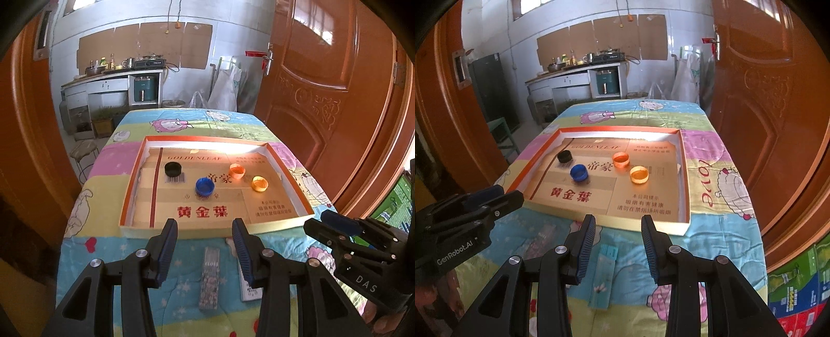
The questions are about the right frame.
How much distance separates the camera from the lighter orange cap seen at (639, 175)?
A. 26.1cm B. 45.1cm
A.
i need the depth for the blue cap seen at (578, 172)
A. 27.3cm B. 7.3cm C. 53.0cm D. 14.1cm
A.
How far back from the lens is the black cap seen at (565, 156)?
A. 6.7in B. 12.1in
B.
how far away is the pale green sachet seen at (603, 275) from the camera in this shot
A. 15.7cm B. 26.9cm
A.
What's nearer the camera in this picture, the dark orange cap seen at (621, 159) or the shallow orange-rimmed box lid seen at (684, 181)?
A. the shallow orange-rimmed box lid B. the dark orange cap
A.
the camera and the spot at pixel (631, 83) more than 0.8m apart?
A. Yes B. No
A.
